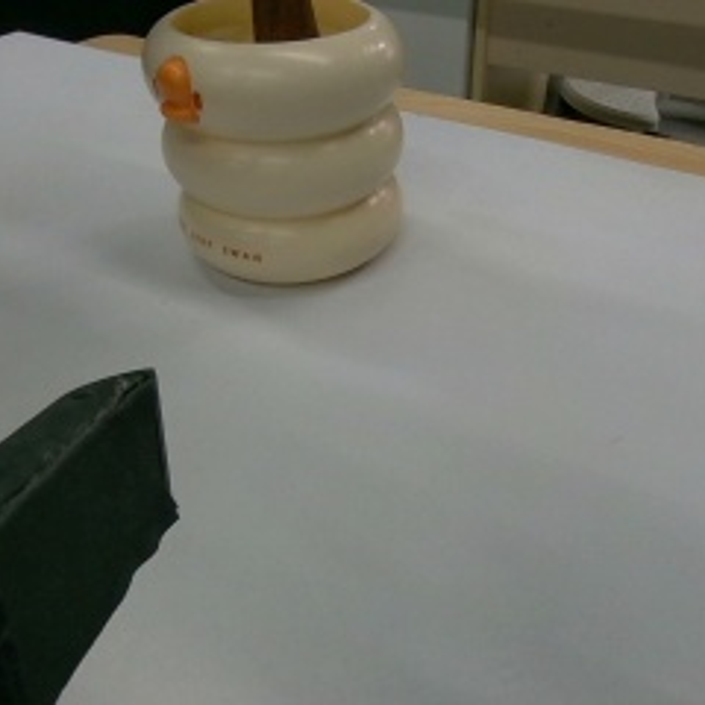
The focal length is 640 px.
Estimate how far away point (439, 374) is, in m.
0.242
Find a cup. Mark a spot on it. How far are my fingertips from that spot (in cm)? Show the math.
Where the fingertips would meet: pixel (454, 389), depth ≈ 11.2 cm
Cup: pixel (286, 139), depth ≈ 23.6 cm
Forward = object depth - fingertip depth = 23.6 - 11.2 = 12.4 cm
Right of the fingertips ≈ -5.2 cm
Down from the fingertips ≈ -8.5 cm
Total distance = √(forward² + right² + down²) = √(12.4² + (-5.2)² + (-8.5)²) = 15.9 cm
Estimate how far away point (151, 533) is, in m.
0.085
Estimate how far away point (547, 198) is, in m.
0.345
